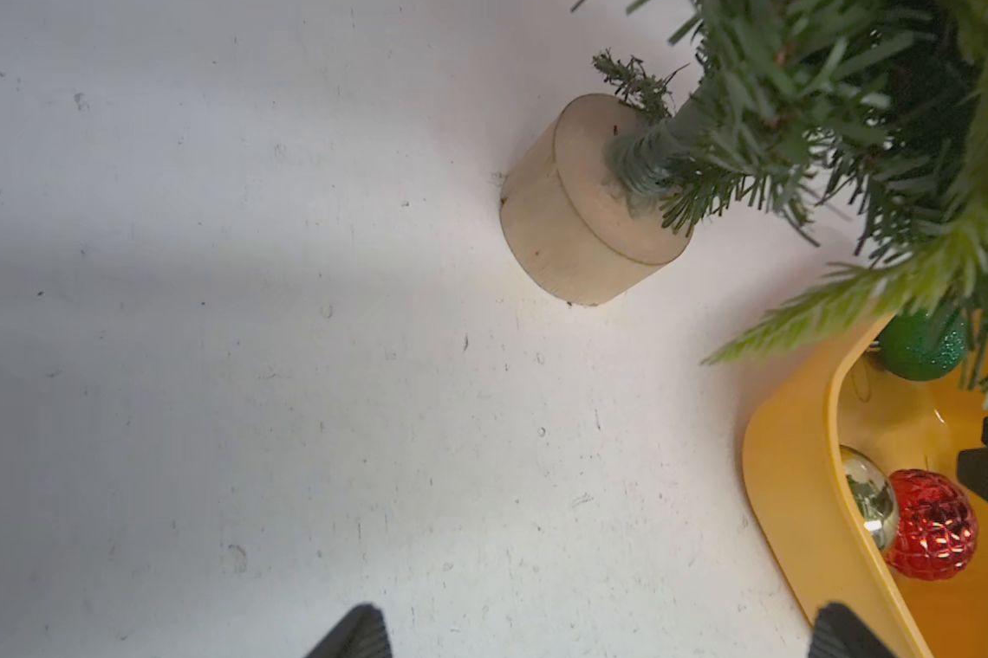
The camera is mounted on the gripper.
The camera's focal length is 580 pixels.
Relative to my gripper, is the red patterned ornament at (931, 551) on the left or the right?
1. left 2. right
2.

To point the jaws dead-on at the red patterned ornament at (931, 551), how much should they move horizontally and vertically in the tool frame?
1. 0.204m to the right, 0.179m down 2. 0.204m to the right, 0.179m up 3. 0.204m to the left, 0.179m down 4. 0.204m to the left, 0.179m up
1.

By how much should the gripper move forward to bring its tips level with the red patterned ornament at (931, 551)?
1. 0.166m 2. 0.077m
1.

